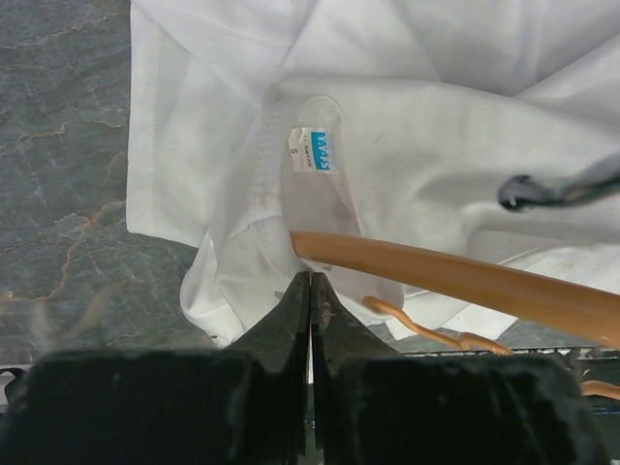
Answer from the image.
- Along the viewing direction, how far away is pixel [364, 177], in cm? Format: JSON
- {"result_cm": 24}
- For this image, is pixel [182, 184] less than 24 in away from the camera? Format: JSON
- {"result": true}
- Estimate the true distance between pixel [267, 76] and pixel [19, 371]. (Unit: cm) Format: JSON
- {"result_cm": 32}
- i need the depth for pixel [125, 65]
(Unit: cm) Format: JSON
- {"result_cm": 25}
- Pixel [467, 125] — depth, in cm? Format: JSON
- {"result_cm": 23}
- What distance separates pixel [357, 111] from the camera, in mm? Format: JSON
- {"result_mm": 225}
